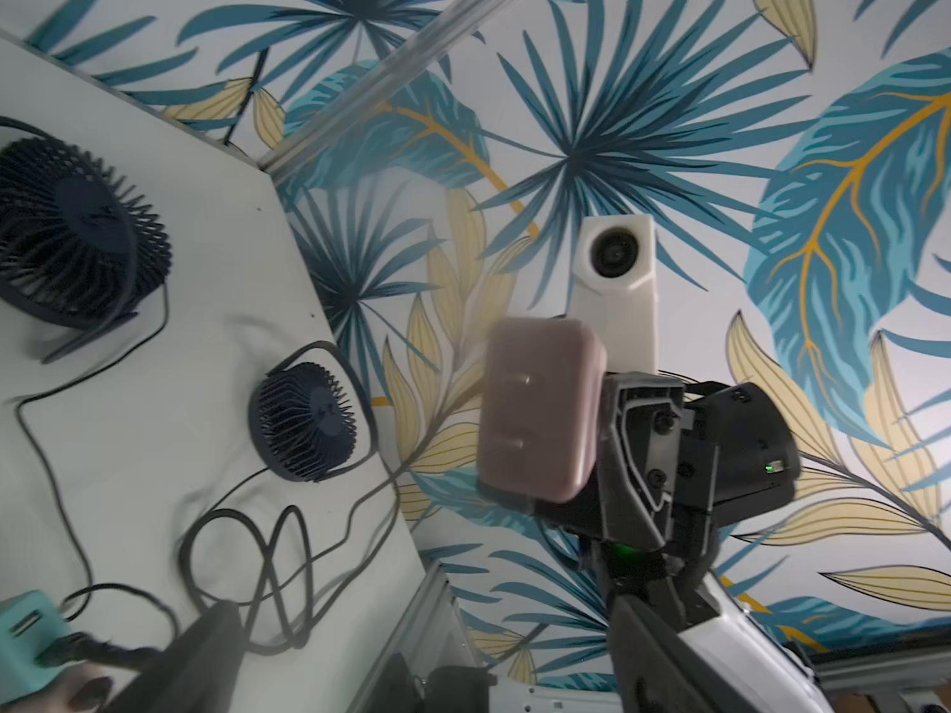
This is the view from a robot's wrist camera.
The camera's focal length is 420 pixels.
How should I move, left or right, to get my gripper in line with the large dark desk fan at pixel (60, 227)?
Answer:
I'm going with left.
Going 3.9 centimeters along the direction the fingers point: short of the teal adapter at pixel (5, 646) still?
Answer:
yes
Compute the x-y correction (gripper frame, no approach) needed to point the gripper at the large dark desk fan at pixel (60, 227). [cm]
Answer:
Go 26.6 centimeters left and 3.8 centimeters up.
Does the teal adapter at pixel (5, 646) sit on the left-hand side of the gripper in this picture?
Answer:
yes
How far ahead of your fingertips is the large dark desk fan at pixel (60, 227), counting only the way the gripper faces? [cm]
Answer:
Something like 25.9 centimeters.
